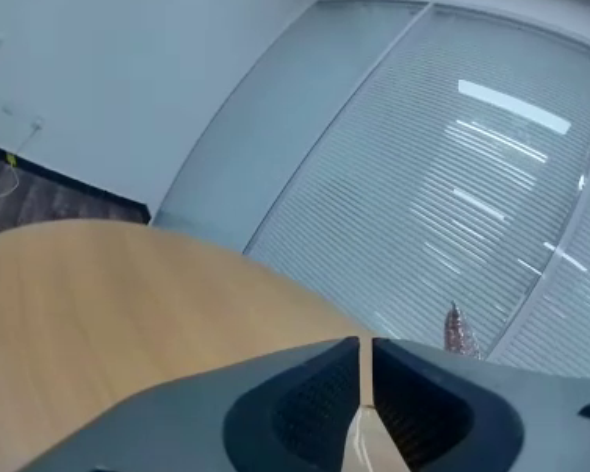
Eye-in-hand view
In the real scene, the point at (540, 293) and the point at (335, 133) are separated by 102 cm, point to point.
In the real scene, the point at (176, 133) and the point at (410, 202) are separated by 171 cm, point to point.
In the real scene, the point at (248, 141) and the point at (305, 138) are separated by 43 cm, point to point.
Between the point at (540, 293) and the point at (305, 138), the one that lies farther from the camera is the point at (305, 138).
